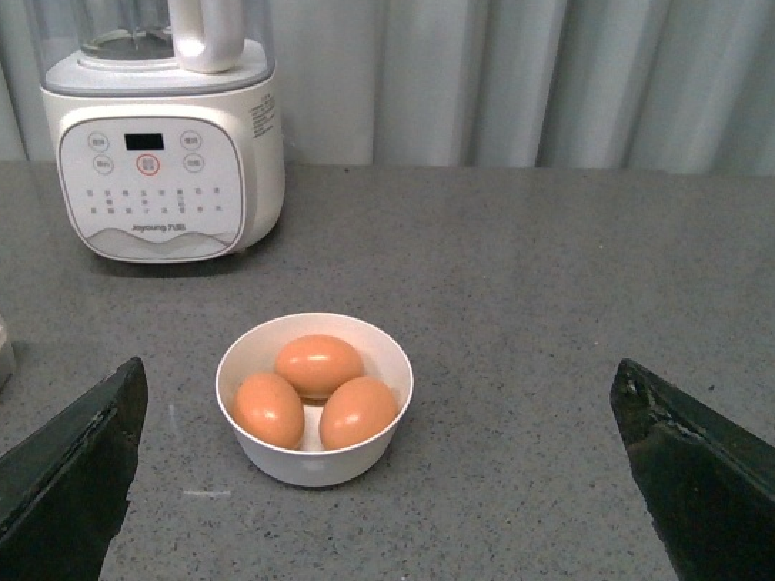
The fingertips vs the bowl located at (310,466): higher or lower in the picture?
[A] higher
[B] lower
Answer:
A
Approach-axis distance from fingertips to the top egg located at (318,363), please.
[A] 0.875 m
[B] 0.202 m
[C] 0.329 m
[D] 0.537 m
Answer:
B
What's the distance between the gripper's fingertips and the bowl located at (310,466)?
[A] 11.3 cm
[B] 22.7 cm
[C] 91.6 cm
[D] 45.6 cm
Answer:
B
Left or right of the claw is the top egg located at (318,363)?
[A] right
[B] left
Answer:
B
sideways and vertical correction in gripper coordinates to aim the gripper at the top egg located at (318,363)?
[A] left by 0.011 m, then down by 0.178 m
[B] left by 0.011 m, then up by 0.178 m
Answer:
A
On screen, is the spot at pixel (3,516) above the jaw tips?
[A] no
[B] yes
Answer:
A
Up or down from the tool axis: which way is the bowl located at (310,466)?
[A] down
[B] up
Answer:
A
